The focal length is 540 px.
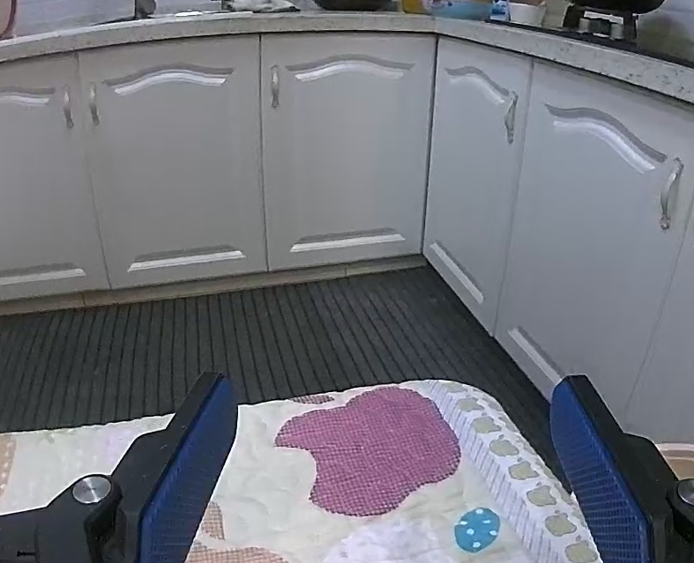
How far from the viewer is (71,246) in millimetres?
1360

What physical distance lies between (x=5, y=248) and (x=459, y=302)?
1.298 m

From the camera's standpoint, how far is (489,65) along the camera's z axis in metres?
1.106

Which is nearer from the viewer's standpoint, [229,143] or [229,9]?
[229,143]

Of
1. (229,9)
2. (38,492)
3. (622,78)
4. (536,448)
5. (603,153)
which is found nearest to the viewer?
(38,492)

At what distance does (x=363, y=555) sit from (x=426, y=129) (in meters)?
1.322

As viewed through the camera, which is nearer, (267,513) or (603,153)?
(267,513)

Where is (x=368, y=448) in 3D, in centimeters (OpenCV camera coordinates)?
(1.4, 12.1, 38.1)

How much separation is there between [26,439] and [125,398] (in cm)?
82.6

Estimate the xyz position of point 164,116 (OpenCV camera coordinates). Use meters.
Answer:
(-0.463, -0.405, 1.264)

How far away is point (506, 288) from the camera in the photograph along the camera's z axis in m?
1.180

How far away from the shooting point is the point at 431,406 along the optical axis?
41.7 cm

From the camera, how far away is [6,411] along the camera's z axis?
3.472 feet

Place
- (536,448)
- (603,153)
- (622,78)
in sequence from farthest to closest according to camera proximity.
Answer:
1. (536,448)
2. (603,153)
3. (622,78)

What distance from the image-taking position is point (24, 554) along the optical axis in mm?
70

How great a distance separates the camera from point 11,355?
1233mm

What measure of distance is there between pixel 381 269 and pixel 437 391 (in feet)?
4.019

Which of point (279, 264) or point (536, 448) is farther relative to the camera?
point (279, 264)

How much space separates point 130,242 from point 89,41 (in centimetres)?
54.8

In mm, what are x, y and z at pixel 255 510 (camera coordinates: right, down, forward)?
(-62, 150, 330)

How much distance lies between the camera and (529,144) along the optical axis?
1013 mm

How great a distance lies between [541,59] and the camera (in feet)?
3.013

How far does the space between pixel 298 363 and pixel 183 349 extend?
296 mm
